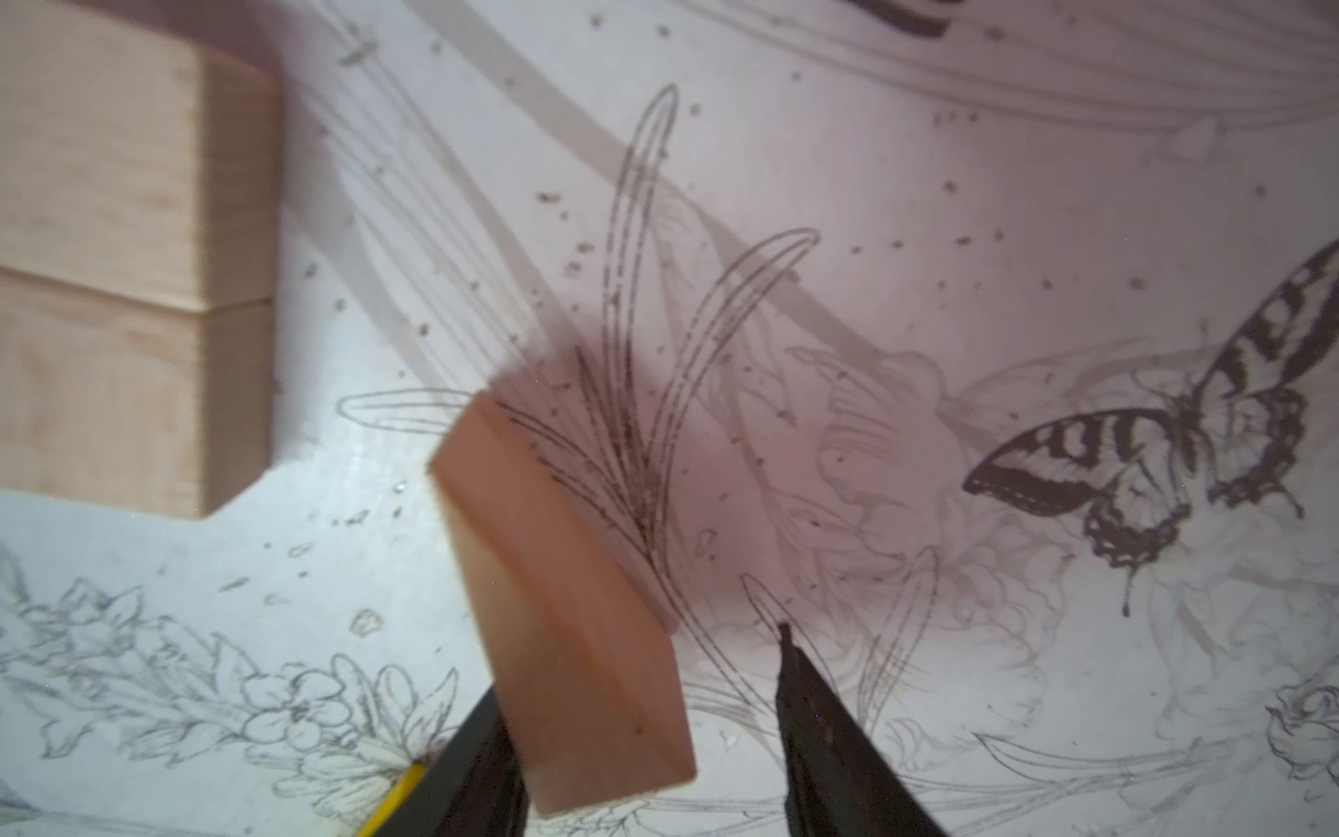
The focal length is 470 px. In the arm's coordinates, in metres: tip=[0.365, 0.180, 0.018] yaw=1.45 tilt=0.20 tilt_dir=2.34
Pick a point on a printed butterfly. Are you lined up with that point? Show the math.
Printed butterfly: pixel (1113, 460)
Going straight down, the gripper lands at: (663, 678)
Error right in the image ≈ 0.100 m
Error up in the image ≈ 0.036 m
Image right, in the arm's axes = (cos(yaw), sin(yaw)) = (cos(1.45), sin(1.45)) = (0.121, 0.993)
Image up, in the arm's axes = (-sin(yaw), cos(yaw)) = (-0.993, 0.121)
Move = error right × image right + error up × image up = 0.100 × (0.121, 0.993) + 0.036 × (-0.993, 0.121) = (-0.024, 0.104) m
Goal = tip + move = (0.365, 0.180) + (-0.024, 0.104) = (0.341, 0.284) m
Length of the move = √((-0.024)² + 0.104²) = 0.107 m
Lined up (within 0.02 m)? 0.107 ≥ 0.02, so no
